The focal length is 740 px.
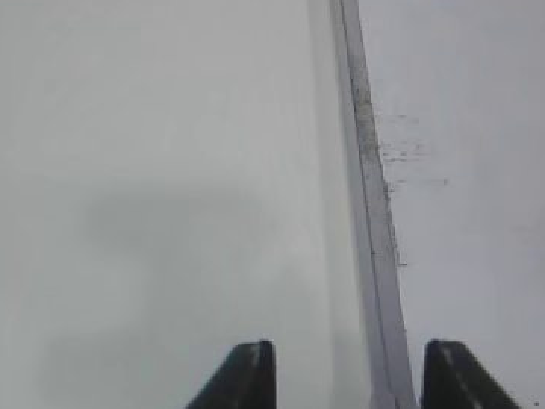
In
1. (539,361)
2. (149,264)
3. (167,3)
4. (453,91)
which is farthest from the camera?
(167,3)

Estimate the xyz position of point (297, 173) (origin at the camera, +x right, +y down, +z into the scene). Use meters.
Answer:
(0.014, -0.018, 0.426)

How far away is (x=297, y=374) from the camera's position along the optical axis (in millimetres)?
349

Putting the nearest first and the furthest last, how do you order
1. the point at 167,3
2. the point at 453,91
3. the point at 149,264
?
the point at 149,264 → the point at 453,91 → the point at 167,3

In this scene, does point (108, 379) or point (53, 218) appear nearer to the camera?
point (108, 379)

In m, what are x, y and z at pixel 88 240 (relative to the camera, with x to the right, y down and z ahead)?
(-0.098, 0.019, 0.409)

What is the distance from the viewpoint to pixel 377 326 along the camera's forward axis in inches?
14.02

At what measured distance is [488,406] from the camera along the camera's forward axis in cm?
9.2

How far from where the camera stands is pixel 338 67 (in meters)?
0.475

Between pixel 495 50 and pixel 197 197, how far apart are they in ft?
0.694

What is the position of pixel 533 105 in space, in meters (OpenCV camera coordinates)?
(0.156, -0.059, 0.435)

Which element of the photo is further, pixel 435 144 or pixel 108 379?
pixel 435 144

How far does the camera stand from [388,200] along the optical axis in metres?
0.402

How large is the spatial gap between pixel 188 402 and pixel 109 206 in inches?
5.05

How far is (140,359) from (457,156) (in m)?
0.203

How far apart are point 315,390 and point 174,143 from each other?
0.180 meters

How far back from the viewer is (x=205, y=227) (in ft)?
1.337

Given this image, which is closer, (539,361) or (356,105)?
(539,361)

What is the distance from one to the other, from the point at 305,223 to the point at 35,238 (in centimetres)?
14.4

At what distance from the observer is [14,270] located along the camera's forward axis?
0.400m

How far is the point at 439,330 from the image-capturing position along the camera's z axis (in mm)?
351

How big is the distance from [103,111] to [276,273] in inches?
6.50

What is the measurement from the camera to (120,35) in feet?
1.696
